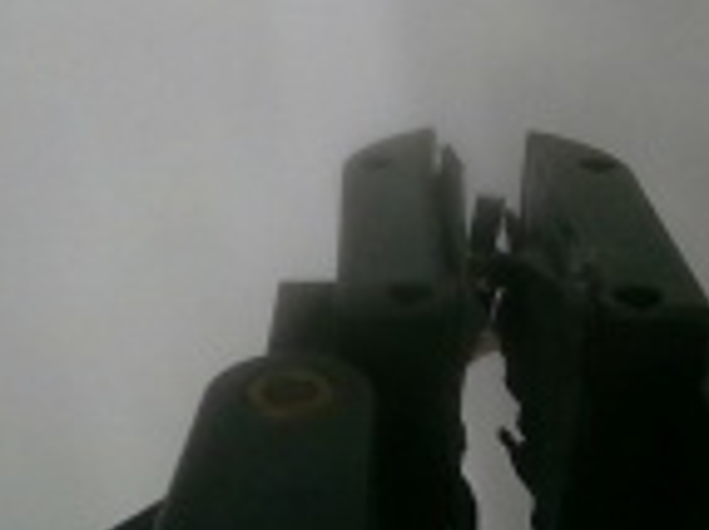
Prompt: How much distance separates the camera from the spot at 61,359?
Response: 168 mm

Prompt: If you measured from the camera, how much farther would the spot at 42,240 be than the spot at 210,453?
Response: 97 mm

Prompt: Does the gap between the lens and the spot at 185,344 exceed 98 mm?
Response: yep

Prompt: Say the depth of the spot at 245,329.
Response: 168 mm

